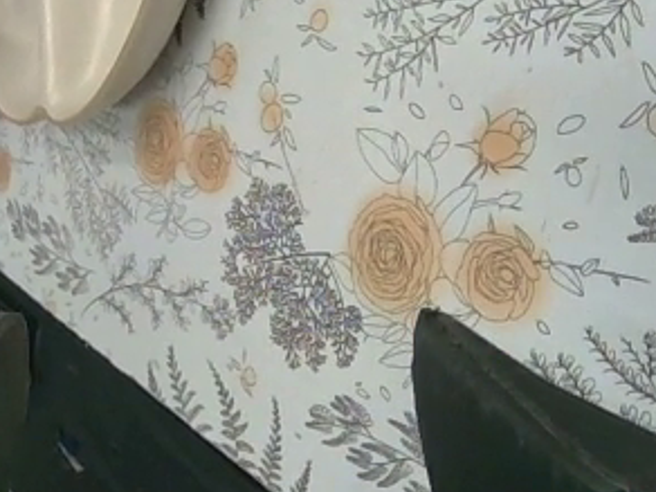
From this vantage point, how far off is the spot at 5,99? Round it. roughly 43 centimetres
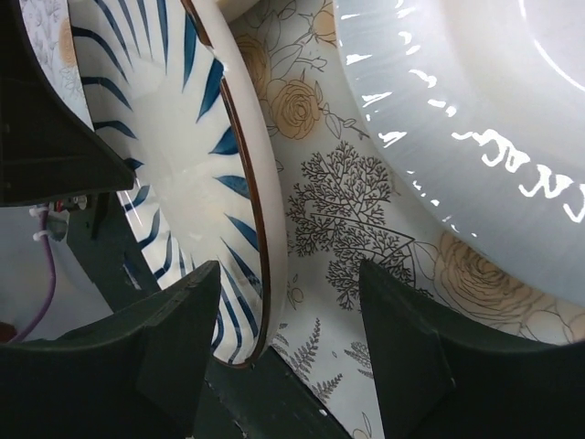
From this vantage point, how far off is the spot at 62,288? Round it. roughly 39 centimetres
